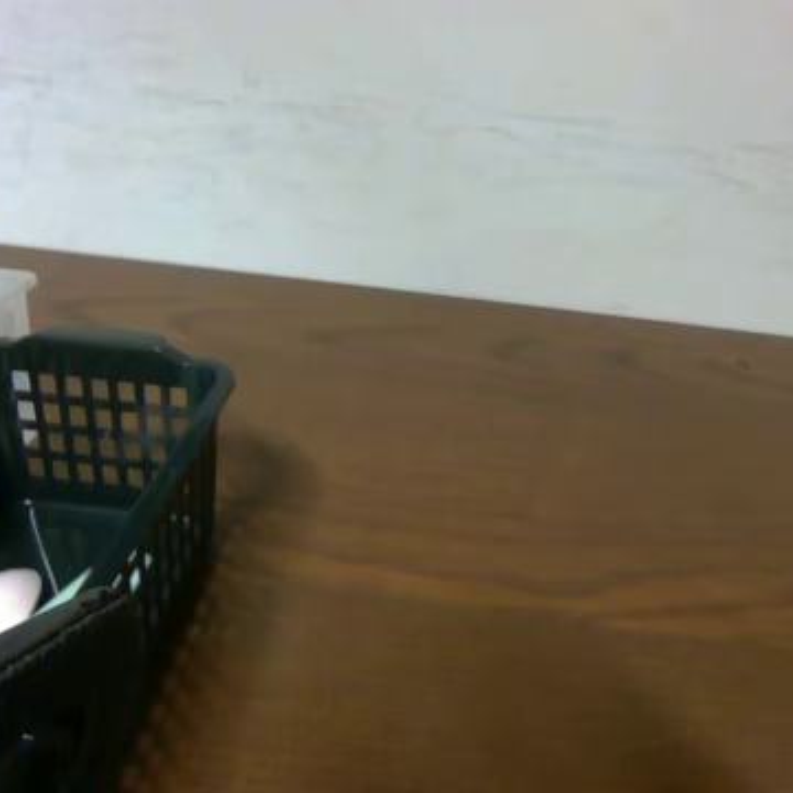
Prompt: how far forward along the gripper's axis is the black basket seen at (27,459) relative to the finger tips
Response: 0.222 metres along the approach axis.

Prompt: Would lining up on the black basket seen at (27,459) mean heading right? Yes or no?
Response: No

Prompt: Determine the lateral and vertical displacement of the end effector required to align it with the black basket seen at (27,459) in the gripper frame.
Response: The gripper should go 0.212 metres left and 0.098 metres down.

